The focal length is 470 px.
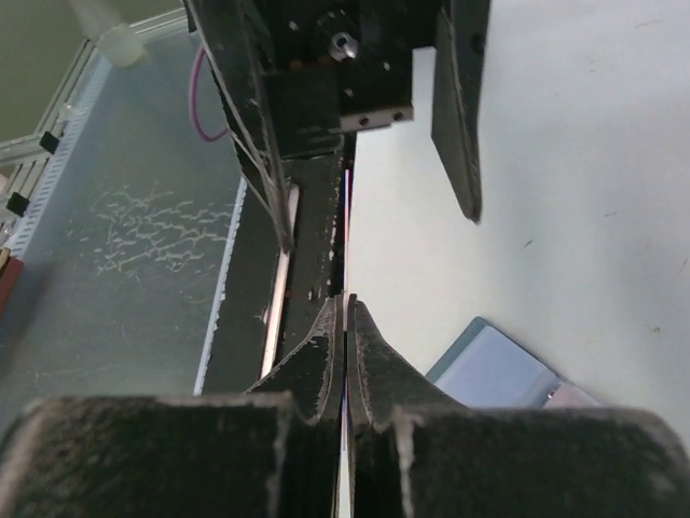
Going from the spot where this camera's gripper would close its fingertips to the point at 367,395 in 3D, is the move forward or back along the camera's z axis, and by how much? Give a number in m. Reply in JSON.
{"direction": "back", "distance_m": 0.071}

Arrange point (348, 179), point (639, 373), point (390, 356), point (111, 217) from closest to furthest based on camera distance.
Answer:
point (390, 356), point (639, 373), point (348, 179), point (111, 217)

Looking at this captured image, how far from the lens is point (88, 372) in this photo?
49.4 cm

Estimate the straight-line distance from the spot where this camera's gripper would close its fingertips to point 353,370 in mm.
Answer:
59

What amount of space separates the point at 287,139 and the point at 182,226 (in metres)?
0.338

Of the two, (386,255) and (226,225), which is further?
(226,225)

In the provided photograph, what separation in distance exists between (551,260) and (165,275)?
0.401 meters

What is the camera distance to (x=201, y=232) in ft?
1.776

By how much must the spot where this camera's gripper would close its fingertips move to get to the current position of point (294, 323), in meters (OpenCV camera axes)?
(-0.047, 0.044, 0.292)

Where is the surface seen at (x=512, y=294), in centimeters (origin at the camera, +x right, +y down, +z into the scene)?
(14.0, 2.9, 38.6)

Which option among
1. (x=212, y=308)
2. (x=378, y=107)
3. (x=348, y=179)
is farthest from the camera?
(x=348, y=179)

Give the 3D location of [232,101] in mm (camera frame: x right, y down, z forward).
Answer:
(-50, -70, 207)

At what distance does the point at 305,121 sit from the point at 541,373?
0.805 ft

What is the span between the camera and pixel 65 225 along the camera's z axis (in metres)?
0.640

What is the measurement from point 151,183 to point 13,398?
0.297 metres

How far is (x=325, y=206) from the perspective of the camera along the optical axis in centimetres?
50.1

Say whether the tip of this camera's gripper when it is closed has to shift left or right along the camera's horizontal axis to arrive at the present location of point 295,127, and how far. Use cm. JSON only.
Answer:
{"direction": "left", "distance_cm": 2.7}

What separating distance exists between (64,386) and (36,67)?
49.27 inches

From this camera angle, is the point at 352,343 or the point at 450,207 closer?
the point at 352,343

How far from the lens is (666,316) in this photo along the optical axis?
33.8cm

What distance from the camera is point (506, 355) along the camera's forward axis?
0.352 meters

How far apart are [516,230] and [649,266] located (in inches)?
4.15

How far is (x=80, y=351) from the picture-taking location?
51.3cm

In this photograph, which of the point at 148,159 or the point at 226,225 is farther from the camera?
the point at 148,159

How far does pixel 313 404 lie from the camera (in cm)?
7.3

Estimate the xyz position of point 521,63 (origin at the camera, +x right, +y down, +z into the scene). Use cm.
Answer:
(19.5, -21.7, 50.9)

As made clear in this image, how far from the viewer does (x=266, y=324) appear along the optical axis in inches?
17.61
